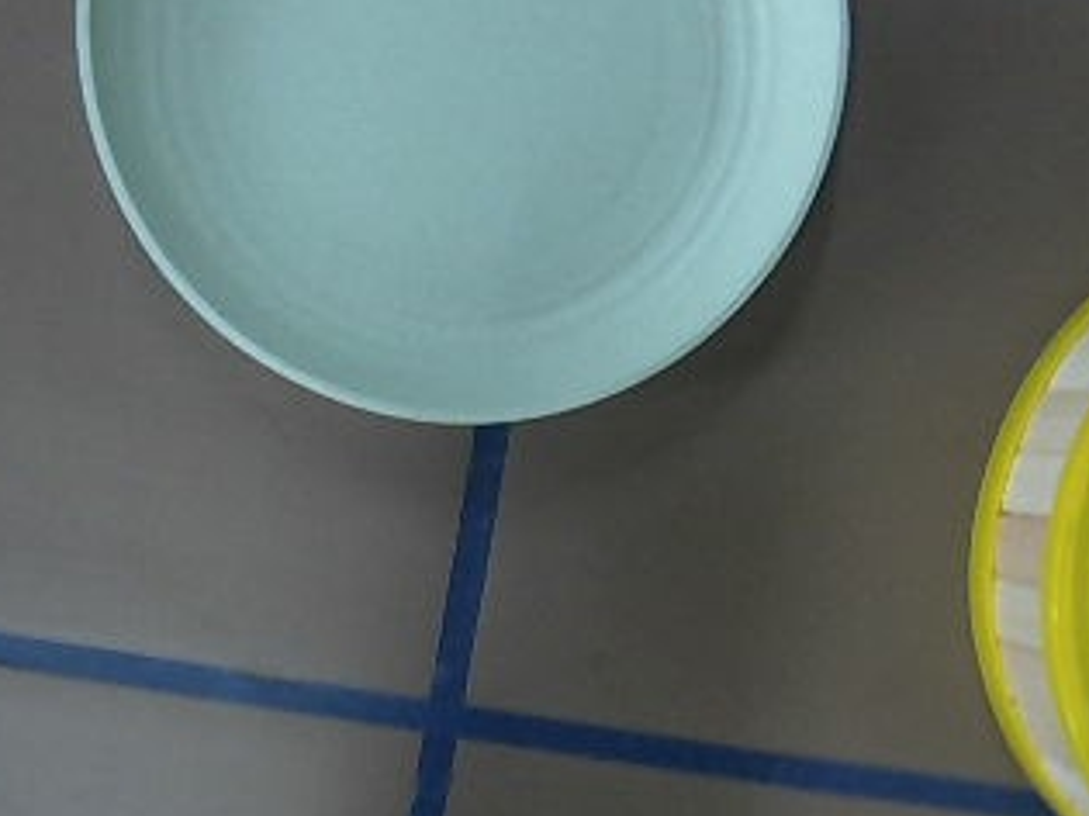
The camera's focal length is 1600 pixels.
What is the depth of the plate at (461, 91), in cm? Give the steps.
Physical span ≈ 19.4 cm
Edges: (88, 110), (838, 110)
Span in pixels = 838 − 88 = 750 px
Distance from the camera = focal length × physical span / span in pixels = 1600 × 19.4 / 750 = 41.4 cm
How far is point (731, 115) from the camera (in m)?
0.433
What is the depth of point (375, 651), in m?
0.455
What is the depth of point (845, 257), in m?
0.448
